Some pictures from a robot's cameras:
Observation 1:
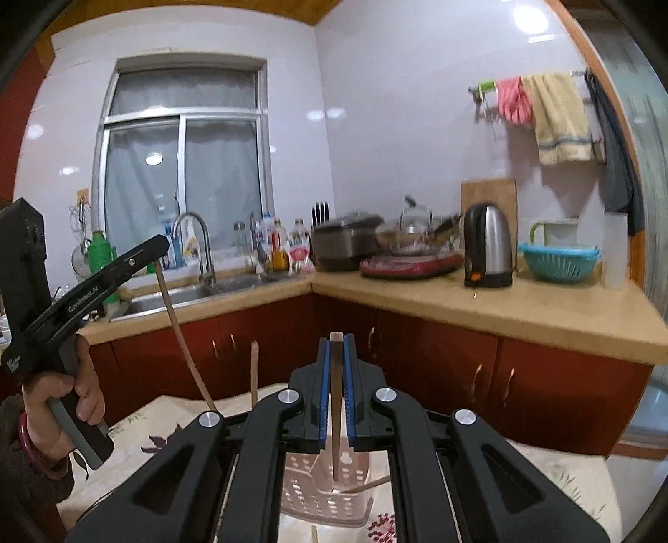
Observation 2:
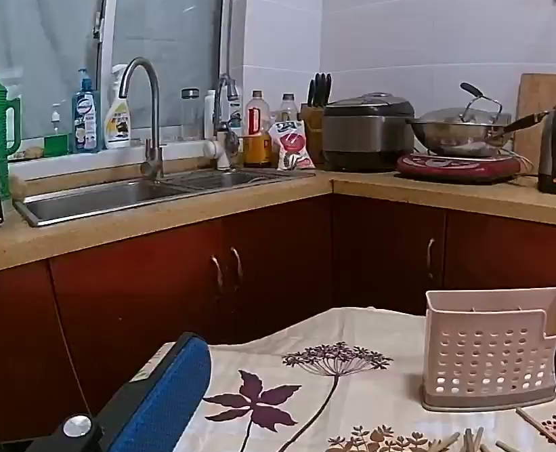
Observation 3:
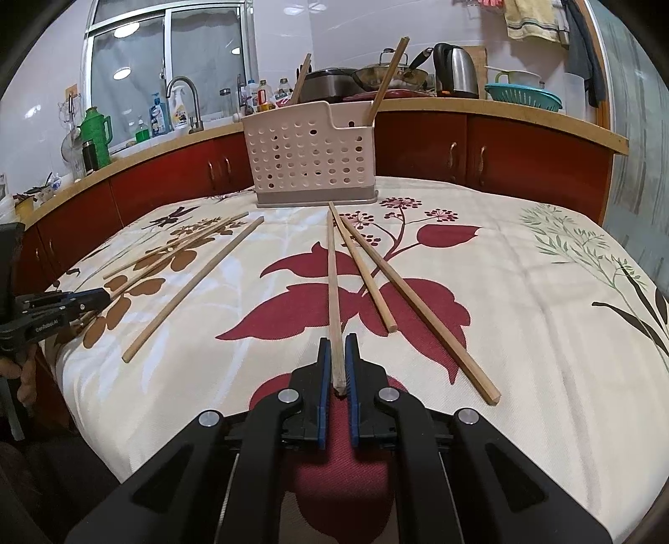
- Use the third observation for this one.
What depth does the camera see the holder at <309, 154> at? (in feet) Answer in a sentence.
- The holder at <309, 154> sits about 1.0 feet away.
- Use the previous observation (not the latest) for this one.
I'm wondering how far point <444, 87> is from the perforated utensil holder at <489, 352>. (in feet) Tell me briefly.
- About 4.1 feet.
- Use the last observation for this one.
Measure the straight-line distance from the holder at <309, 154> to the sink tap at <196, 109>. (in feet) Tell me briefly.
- ~3.8 feet
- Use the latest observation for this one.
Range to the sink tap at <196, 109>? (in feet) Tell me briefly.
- 3.1 feet.
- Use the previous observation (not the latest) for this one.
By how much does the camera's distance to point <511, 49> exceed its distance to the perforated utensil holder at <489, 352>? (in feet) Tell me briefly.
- 2.5 feet more distance.
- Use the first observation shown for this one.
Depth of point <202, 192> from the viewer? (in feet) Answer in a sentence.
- That's 4.5 feet.
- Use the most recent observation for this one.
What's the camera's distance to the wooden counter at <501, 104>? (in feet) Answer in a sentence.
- It's roughly 1.2 feet from the lens.
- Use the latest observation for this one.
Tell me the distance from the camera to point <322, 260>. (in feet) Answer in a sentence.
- The depth is 0.7 feet.
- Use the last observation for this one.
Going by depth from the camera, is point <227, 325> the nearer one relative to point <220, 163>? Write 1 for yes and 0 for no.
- 1
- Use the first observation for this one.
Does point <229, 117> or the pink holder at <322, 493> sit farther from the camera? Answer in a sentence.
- Point <229, 117> is farther.
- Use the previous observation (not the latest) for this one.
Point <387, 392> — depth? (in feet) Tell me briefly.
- Depth: 1.7 feet.
